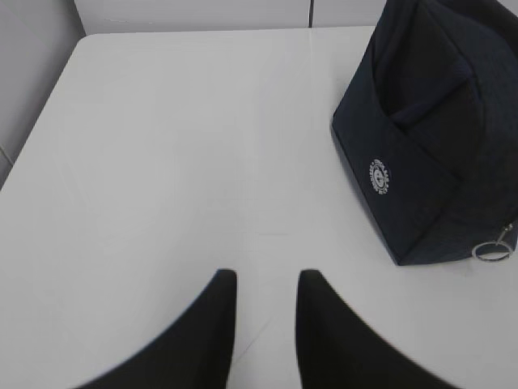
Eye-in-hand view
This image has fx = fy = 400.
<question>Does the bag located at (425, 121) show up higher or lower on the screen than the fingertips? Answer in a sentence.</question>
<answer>In the shot, the bag located at (425, 121) appears higher than the fingertips.</answer>
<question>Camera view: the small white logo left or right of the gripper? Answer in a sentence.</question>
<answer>Relative to my fingers, the small white logo is on my right.</answer>
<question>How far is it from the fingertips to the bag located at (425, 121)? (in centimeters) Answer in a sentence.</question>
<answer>The distance separating the bag from the fingertips is 25.2 centimetres.</answer>
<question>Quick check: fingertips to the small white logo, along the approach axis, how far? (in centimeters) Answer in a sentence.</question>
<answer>The forward offset of the small white logo from the gripper's fingertips along the tool axis is 25.9 centimetres.</answer>
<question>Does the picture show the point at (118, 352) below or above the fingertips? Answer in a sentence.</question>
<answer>The point at (118, 352) appears below the fingertips in the picture.</answer>
